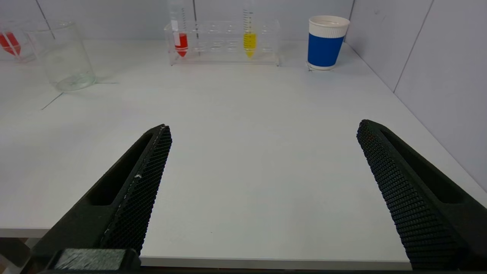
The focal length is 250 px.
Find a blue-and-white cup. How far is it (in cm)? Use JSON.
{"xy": [328, 27], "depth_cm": 45.4}
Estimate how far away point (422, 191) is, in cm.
7.9
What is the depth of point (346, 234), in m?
0.229
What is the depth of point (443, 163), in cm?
30.4
